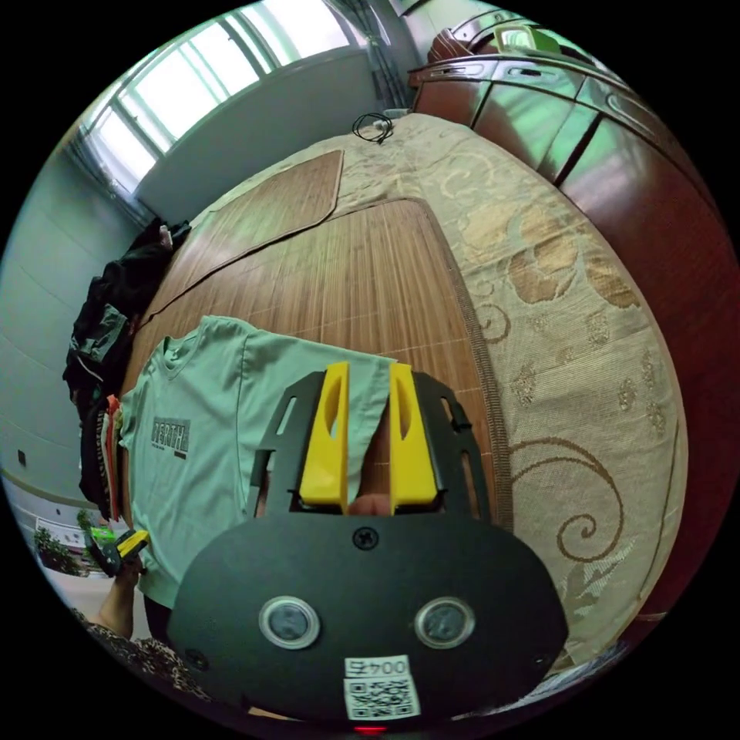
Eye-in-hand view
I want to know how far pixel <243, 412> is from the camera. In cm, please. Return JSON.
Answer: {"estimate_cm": 26.5}
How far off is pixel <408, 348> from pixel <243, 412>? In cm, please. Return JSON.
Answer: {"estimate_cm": 23.5}
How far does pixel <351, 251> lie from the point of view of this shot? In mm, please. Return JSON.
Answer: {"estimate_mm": 313}
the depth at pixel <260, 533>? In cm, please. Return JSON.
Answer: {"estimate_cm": 4.3}
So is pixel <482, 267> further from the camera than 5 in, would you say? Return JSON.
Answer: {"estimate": true}
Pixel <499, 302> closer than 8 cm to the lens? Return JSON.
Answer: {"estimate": false}
